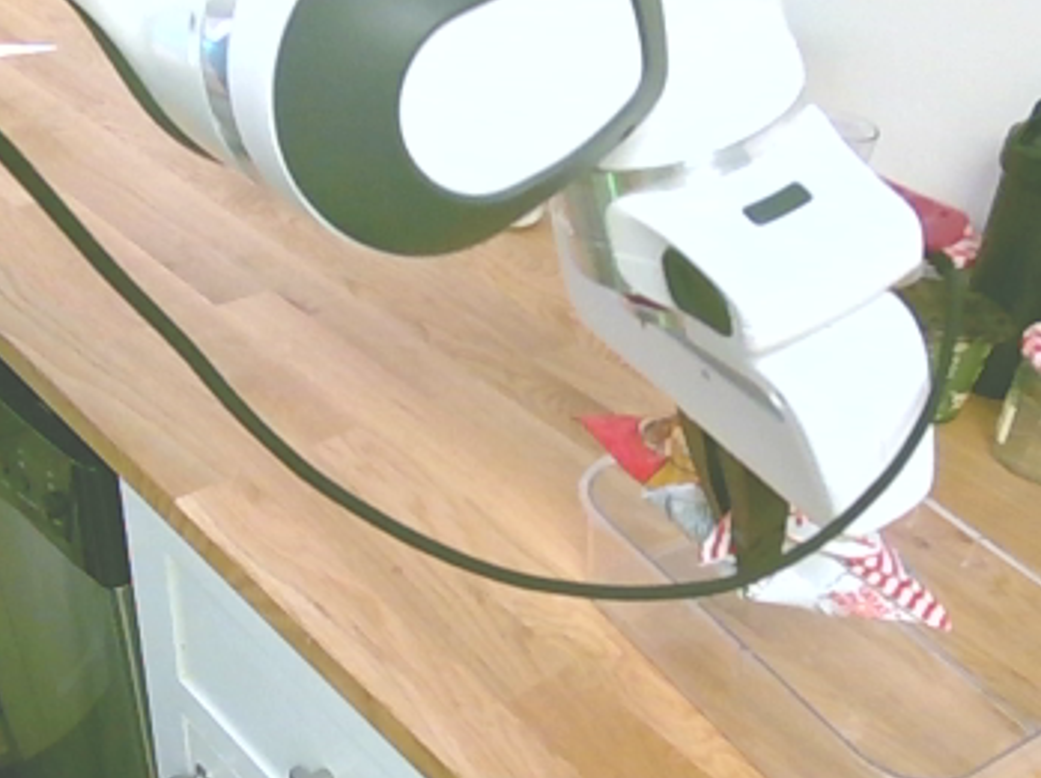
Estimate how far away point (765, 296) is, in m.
0.327
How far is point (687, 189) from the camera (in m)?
0.351
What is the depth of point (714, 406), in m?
0.423
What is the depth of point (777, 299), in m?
0.328
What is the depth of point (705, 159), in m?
0.346
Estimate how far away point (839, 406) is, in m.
0.345
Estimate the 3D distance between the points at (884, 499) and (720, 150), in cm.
12.0
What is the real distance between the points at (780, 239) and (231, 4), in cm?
16.2
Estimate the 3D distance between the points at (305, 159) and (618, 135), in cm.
8.4
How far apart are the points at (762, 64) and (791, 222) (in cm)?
4.7
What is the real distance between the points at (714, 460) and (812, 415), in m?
0.128
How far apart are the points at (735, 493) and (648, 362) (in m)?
0.063
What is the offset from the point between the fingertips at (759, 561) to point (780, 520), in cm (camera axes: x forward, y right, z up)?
-2.8, 0.3, 1.9
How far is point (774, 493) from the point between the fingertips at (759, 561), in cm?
5.3
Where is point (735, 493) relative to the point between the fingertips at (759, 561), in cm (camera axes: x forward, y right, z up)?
-4.7, -2.0, 3.0
